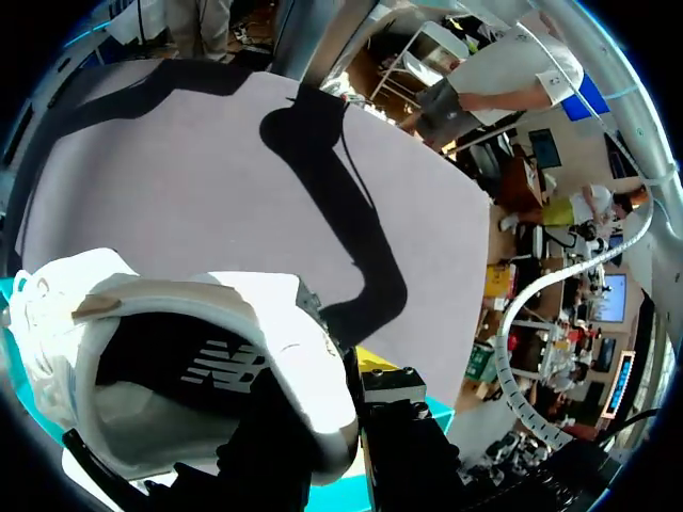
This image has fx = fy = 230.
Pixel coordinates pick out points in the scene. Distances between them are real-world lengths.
straight-line distance the point at (354, 194) to the point at (400, 100): 171.9 cm
est. distance the point at (421, 363) to the point at (170, 146): 73.9 cm
nearer to lens (the point at (400, 100) / the point at (421, 363)): the point at (421, 363)
